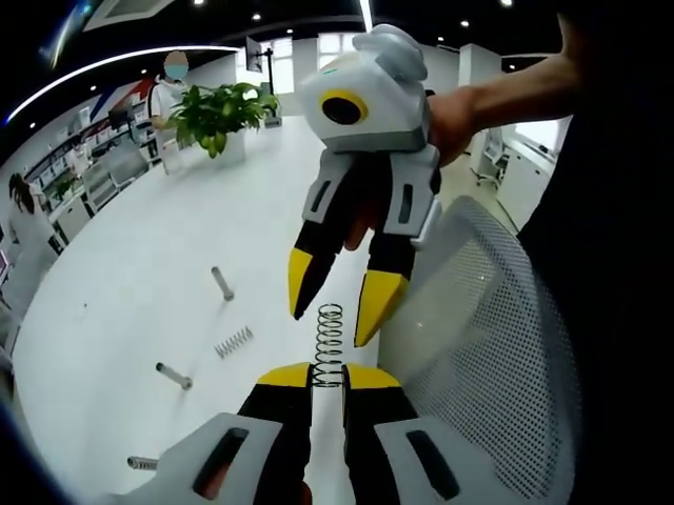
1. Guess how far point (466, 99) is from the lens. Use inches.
5.4 inches
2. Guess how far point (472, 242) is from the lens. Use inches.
7.8 inches
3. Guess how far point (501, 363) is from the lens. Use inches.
5.6 inches
